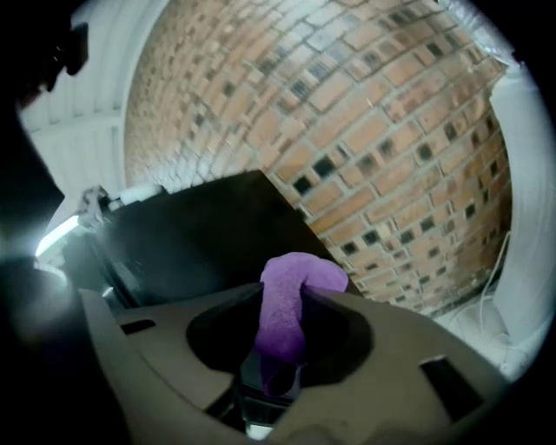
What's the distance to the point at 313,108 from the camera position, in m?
As far as I can tell, the point at 313,108 is 0.248m from the camera.
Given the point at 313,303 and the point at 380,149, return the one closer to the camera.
Of the point at 313,303 and the point at 380,149, the lower depth value goes to the point at 313,303.
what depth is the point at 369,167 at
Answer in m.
From the viewpoint of this photo, the point at 369,167 is 0.265m away.
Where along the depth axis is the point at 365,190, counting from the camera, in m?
The point at 365,190 lies at roughly 0.294m from the camera.
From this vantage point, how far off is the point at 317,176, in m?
From where the picture was taken, the point at 317,176 is about 0.325m away.
